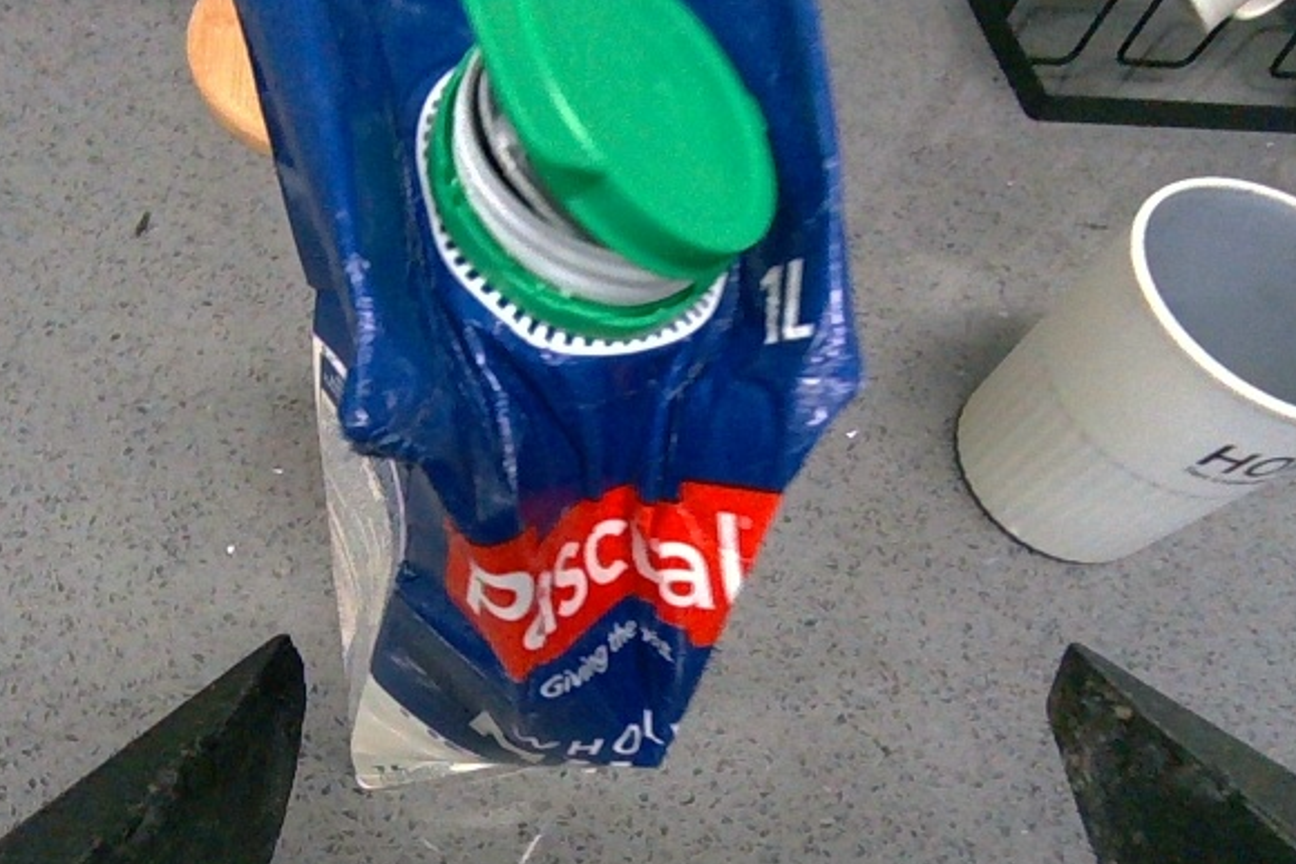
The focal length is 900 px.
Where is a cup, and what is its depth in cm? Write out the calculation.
Position in the image: (1147, 407)
Opposite edges: (1071, 291), (1277, 477)
Size in pixels = √((1277 − 1071)² + (477 − 291)²) = 278 px
Actual size ≈ 7.1 cm
Depth = focal length × actual size / size in pixels = 900 × 7.1 / 278 = 23.0 cm
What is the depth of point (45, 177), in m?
0.303
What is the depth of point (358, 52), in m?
0.074
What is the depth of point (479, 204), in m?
0.074
